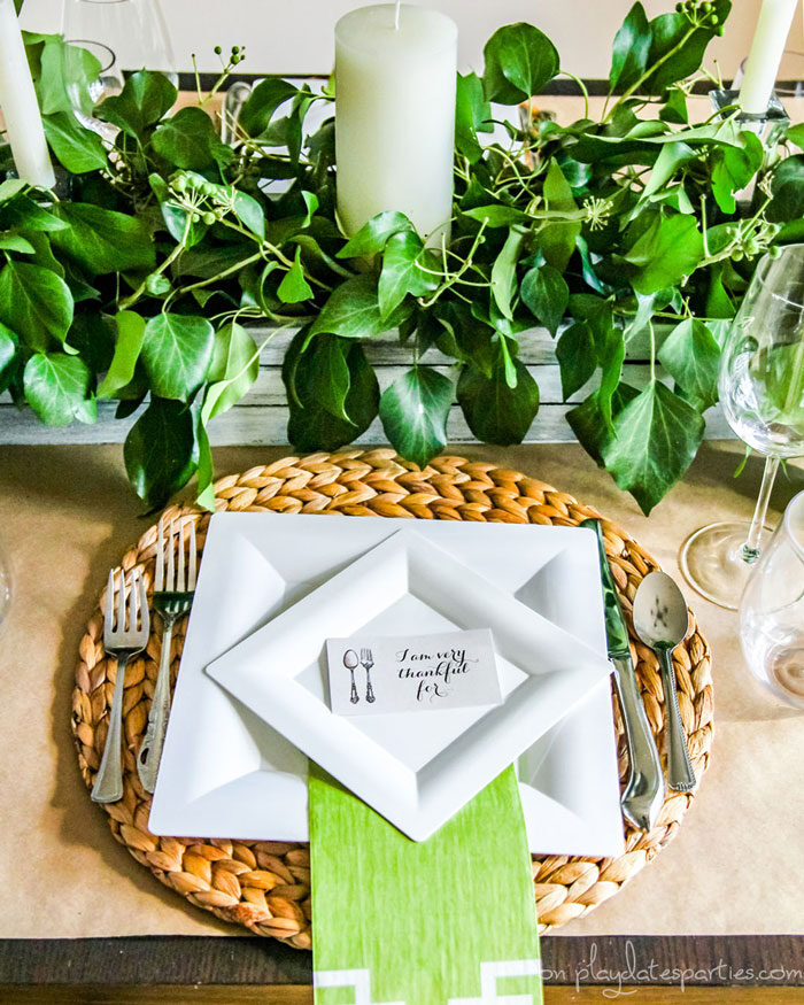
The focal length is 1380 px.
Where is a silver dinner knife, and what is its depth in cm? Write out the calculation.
Location: (631, 706)
Edges: (596, 520), (649, 828)
Size in the image = √((649 − 596)² + (828 − 520)²) = 313 px
Real size ≈ 17.4 cm
Depth = focal length × real size ÷ size in the image = 1380 × 17.4 ÷ 313 = 76.7 cm
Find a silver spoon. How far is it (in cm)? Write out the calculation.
Location: (664, 639)
Edges: (655, 572), (682, 790)
Size in the image = √((682 − 655)² + (790 − 572)²) = 220 px
Real size ≈ 13.2 cm
Depth = focal length × real size ÷ size in the image = 1380 × 13.2 ÷ 220 = 82.8 cm
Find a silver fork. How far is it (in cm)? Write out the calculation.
Location: (169, 612)
Edges: (146, 791), (183, 520)
Size in the image = √((183 − 146)² + (791 − 520)²) = 274 px
Real size ≈ 16.5 cm
Depth = focal length × real size ÷ size in the image = 1380 × 16.5 ÷ 274 = 83.1 cm
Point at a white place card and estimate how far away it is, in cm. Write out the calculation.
Location: (411, 672)
Edges: (331, 677), (496, 667)
Size in the image = √((496 − 331)² + (677 − 667)²) = 165 px
Real size ≈ 9.5 cm
Depth = focal length × real size ÷ size in the image = 1380 × 9.5 ÷ 165 = 79.5 cm
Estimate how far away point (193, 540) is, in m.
0.861
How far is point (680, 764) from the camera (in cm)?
76.8
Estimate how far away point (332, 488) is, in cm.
91.1
